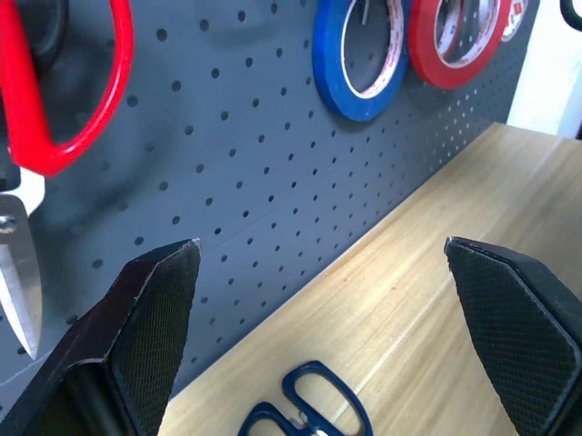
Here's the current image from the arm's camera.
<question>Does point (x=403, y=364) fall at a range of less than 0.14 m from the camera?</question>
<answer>No</answer>
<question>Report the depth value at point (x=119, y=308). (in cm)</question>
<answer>~6.5 cm</answer>
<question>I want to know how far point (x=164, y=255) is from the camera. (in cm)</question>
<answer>~8.3 cm</answer>
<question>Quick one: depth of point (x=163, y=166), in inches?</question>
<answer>~7.7 in</answer>
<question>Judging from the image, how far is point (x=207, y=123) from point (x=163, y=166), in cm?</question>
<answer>~3.5 cm</answer>
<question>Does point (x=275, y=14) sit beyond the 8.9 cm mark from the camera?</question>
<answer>Yes</answer>
